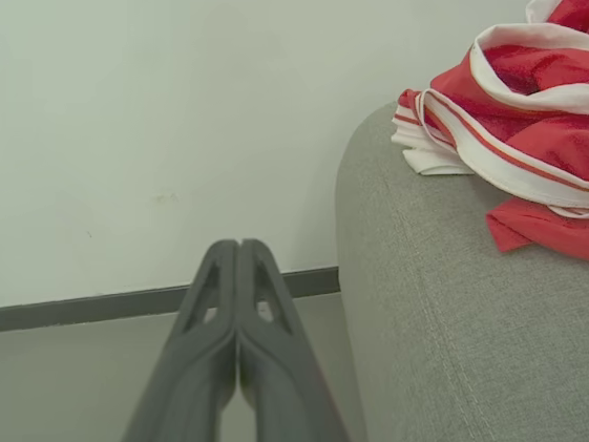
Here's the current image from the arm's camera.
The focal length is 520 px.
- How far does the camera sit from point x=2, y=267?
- Approx. 0.773 m.
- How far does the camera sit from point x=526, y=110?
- Approx. 0.332 m.
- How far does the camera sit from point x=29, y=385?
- Approx. 0.740 m.
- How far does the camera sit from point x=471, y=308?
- Approx. 0.304 m.
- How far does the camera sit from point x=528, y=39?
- Approx. 0.367 m.
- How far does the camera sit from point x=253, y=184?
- Approx. 0.703 m.
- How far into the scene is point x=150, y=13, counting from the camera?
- Approx. 0.576 m.
